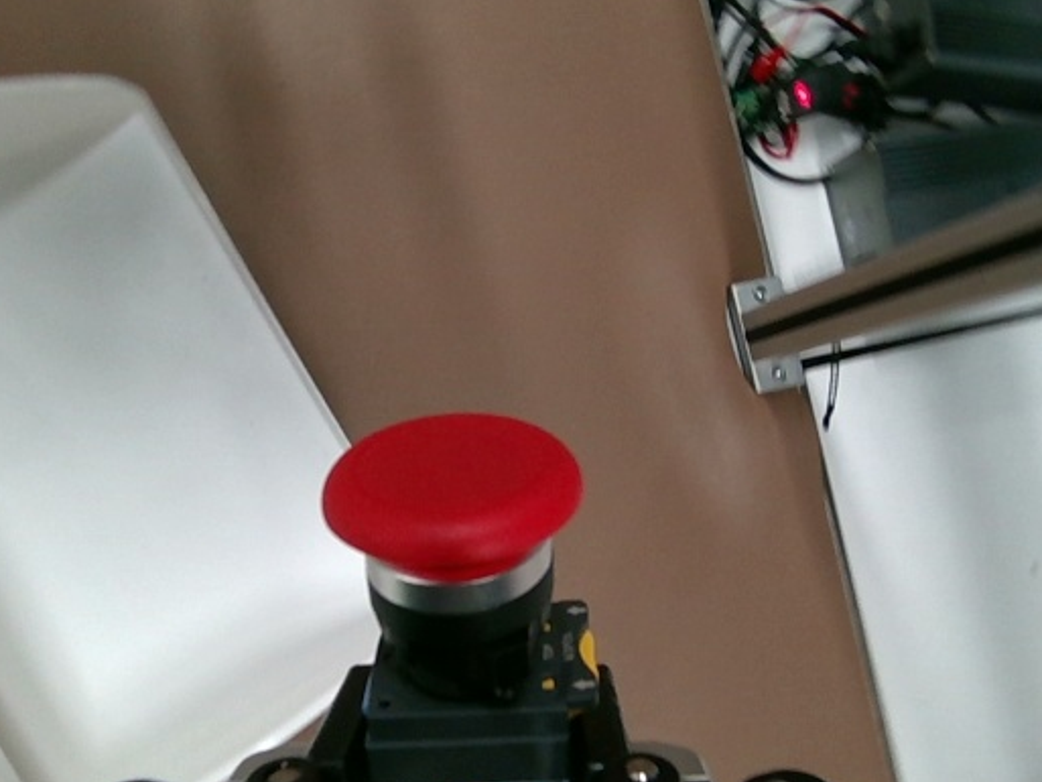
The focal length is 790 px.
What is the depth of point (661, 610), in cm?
52.8
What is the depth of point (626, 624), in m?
0.521
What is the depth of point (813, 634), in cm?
55.7
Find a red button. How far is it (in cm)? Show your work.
Position in the image: (451, 496)
Endpoints: (325, 519), (579, 476)
Span in pixels = √((579 - 325)² + (519 - 476)²) = 258 px
Real span ≈ 3.8 cm
Distance from the camera = focal length × real span / span in pixels = 790 × 3.8 / 258 = 11.6 cm
